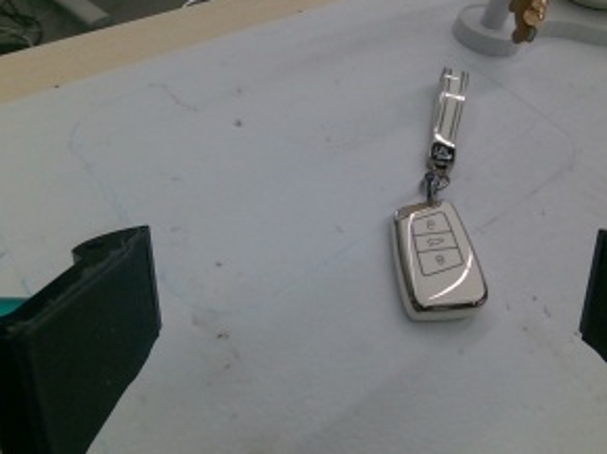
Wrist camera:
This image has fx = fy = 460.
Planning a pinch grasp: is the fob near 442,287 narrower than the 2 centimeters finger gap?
No.
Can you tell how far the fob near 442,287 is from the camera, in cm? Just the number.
21.8
